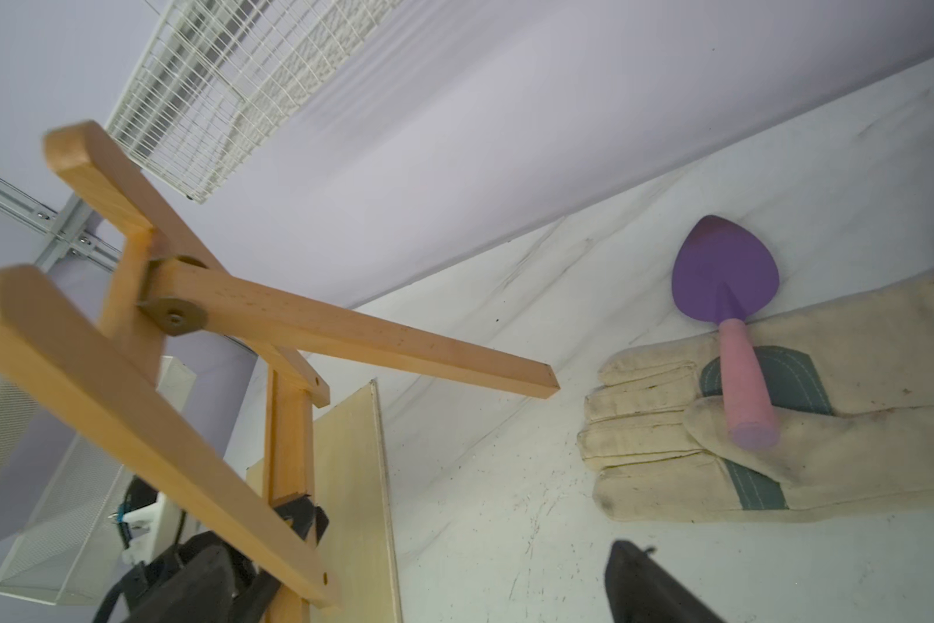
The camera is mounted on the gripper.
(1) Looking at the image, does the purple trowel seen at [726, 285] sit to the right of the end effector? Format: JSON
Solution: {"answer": true}
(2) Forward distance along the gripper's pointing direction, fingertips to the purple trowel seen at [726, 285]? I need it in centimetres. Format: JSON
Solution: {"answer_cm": 26.1}
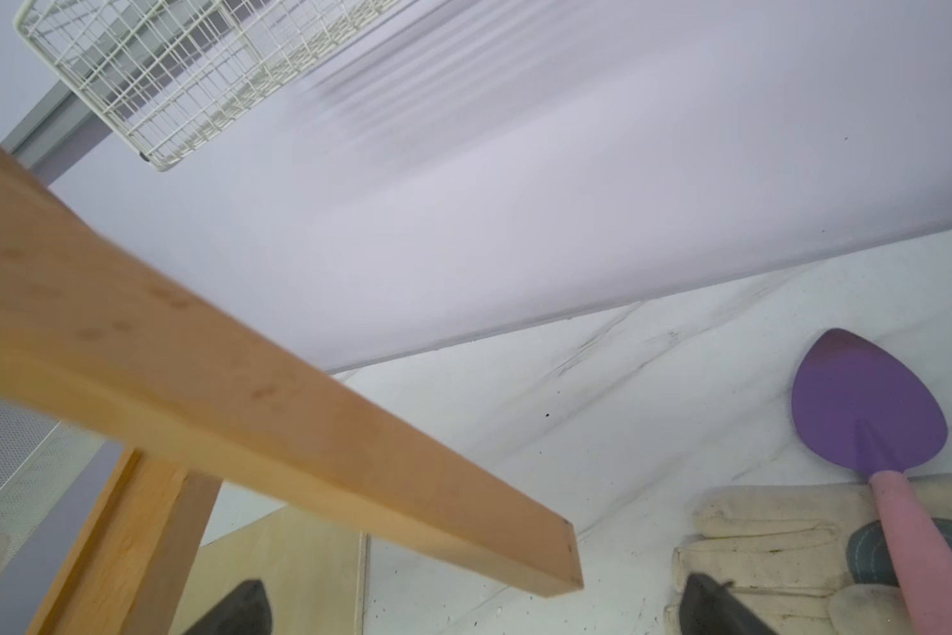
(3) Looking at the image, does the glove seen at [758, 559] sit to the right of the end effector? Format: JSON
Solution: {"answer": true}
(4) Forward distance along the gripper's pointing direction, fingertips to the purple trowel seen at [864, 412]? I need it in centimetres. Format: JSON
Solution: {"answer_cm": 17.6}
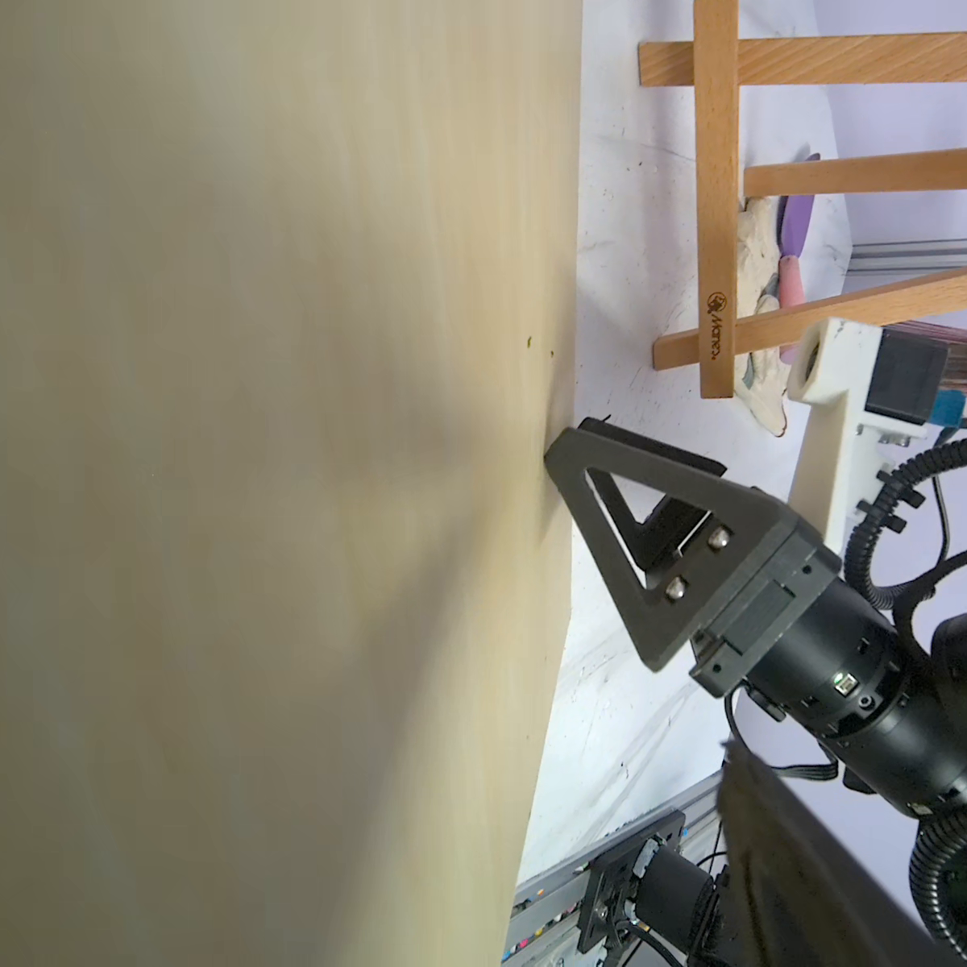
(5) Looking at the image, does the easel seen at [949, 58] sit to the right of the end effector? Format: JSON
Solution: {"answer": true}
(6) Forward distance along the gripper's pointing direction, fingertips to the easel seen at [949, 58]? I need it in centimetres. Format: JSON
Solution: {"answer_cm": 26.2}
